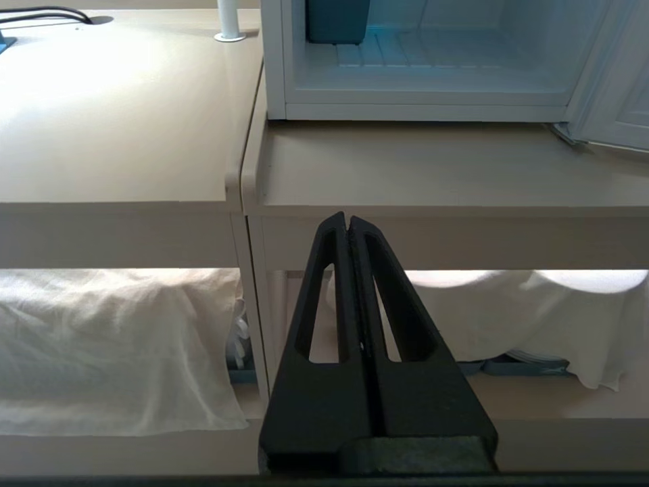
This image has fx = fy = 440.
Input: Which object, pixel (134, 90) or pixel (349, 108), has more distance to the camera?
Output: Pixel (134, 90)
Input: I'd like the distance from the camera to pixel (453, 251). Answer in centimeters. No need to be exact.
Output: 48 centimeters
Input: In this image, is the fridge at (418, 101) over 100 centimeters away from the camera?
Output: Nope
